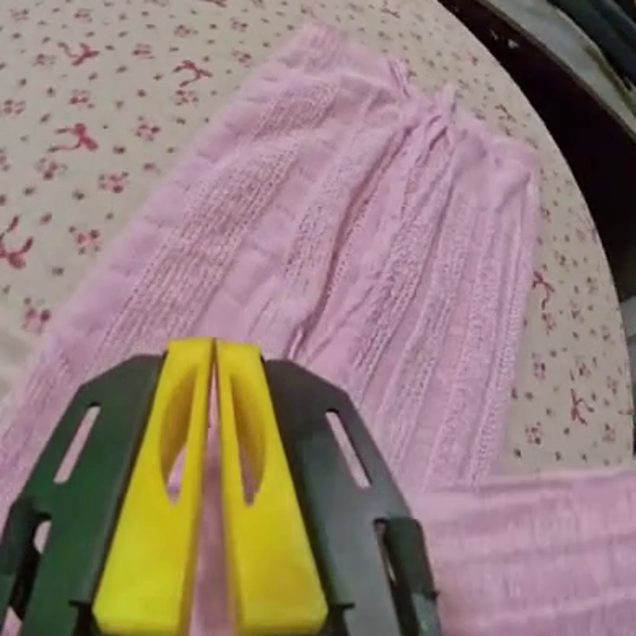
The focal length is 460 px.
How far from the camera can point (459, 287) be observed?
332 millimetres

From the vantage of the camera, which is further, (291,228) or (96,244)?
(291,228)

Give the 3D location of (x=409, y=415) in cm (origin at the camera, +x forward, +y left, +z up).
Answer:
(27.3, -5.6, -5.7)

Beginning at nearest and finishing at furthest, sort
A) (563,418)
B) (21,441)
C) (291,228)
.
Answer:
1. (21,441)
2. (291,228)
3. (563,418)

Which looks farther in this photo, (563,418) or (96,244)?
(563,418)

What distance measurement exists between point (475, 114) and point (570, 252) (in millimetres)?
177

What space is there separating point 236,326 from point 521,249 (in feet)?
0.874

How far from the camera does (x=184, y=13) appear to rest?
0.371m

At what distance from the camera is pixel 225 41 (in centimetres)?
37.2

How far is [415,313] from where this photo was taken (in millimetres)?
299

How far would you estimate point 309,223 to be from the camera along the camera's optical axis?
12.37 inches

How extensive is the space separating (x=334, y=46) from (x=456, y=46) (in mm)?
231

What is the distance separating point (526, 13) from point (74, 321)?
0.861 metres

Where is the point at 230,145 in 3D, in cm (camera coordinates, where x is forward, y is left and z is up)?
(31.5, 5.9, 12.5)

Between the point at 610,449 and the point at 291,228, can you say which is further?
the point at 610,449

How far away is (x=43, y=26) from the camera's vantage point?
30.5cm

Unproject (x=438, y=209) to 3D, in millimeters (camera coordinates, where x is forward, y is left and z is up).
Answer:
(349, -94, 83)

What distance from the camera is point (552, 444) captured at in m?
0.344

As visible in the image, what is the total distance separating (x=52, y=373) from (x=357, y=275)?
0.193 metres

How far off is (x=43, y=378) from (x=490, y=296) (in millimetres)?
303

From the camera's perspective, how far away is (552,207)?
469mm

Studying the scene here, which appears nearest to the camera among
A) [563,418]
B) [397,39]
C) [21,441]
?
[21,441]

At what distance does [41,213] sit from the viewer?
244 mm
